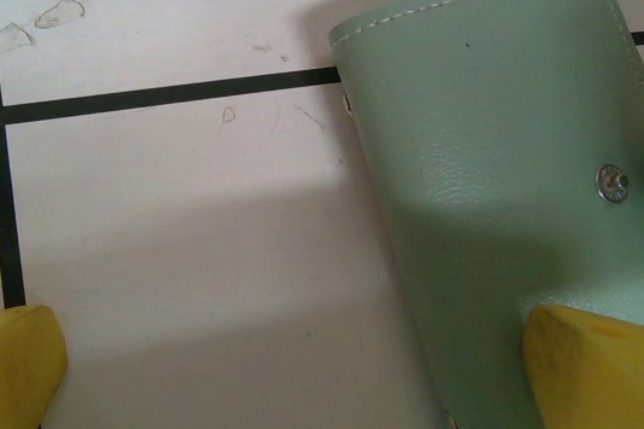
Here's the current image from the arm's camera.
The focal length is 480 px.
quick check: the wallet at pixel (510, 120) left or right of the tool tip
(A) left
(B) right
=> (B)
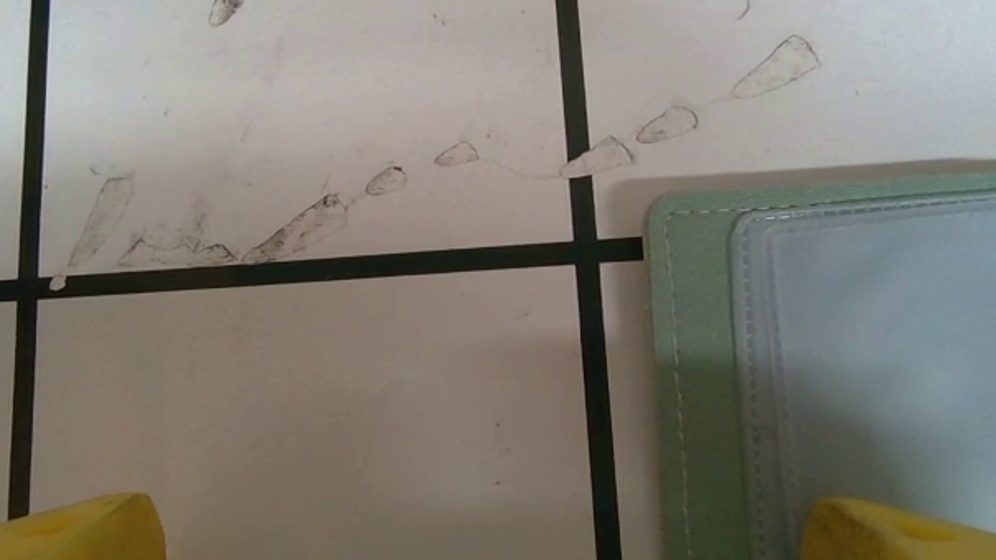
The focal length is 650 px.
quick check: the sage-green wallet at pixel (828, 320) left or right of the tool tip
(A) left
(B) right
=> (B)
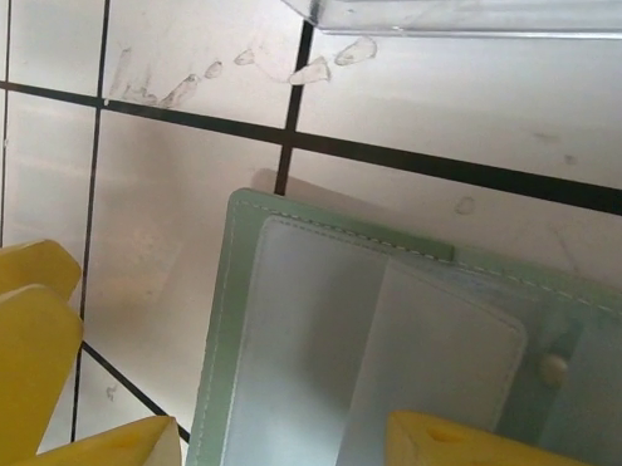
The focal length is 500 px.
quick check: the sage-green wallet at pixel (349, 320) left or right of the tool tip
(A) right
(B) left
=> (A)
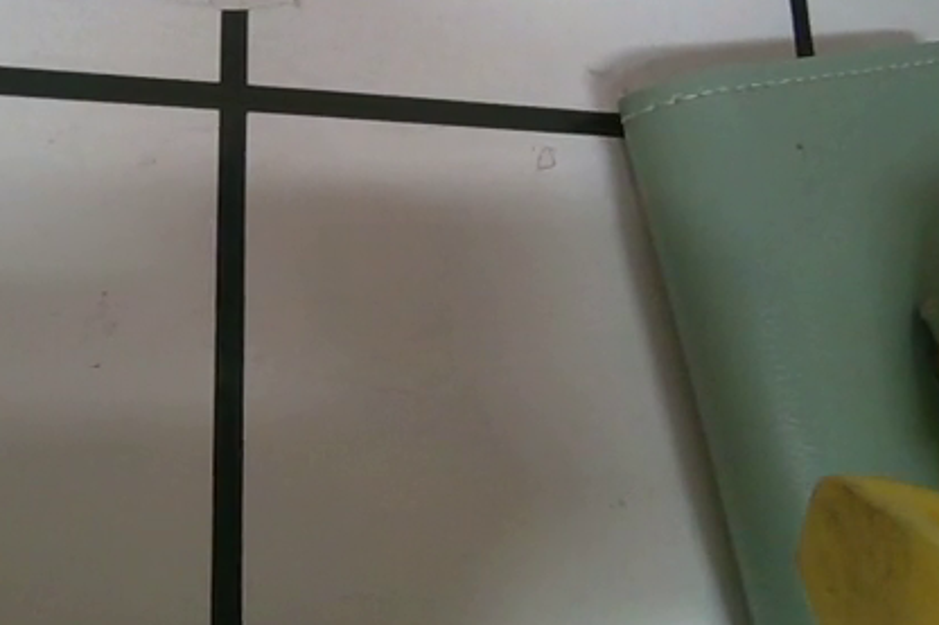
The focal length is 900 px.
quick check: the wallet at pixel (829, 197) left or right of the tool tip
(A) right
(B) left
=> (A)
